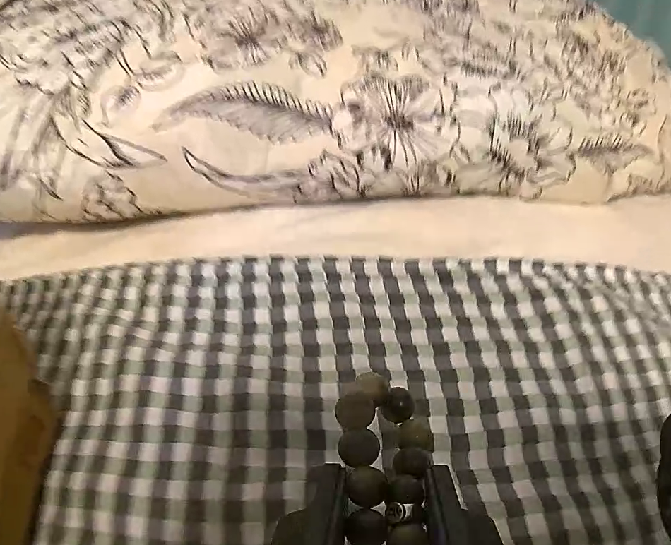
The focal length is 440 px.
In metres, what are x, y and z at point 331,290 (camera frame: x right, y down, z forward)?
(-0.003, 0.011, 0.279)

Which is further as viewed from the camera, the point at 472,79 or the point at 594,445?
the point at 472,79

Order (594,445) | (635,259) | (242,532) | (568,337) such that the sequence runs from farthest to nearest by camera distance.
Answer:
(635,259) > (568,337) > (594,445) > (242,532)

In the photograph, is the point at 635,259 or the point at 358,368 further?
the point at 635,259

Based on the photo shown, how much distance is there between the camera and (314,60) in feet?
1.077

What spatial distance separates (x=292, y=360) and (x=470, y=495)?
118 millimetres

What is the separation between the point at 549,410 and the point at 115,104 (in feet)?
1.220

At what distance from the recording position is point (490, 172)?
362mm

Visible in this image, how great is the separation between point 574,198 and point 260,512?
39.9cm

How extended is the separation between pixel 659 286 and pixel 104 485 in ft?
1.309

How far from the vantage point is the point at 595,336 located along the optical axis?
0.239 m

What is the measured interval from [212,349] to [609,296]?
26.5 cm

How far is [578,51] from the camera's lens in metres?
0.391

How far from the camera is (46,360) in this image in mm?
235

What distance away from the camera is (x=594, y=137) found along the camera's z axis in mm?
369

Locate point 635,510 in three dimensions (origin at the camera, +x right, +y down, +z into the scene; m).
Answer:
(0.152, 0.113, 0.157)

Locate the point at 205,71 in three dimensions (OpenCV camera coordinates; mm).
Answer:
(-103, -162, 307)

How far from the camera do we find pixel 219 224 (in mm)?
345

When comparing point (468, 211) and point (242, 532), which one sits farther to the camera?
point (468, 211)

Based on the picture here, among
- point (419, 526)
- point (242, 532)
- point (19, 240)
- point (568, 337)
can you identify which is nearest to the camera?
point (419, 526)

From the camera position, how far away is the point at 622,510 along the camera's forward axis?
0.517 ft

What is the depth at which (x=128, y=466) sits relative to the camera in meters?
0.181

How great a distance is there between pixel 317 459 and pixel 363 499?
9.2cm
